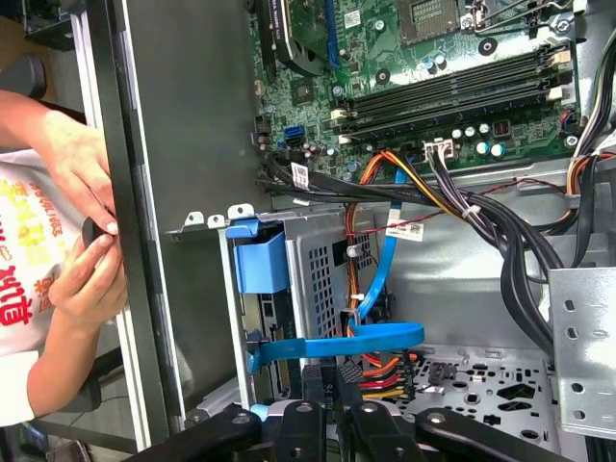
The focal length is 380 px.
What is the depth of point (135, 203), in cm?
21.9
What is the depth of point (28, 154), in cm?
70.7
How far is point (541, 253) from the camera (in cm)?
19.5
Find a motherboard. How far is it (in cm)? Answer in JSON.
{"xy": [467, 81], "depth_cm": 26.1}
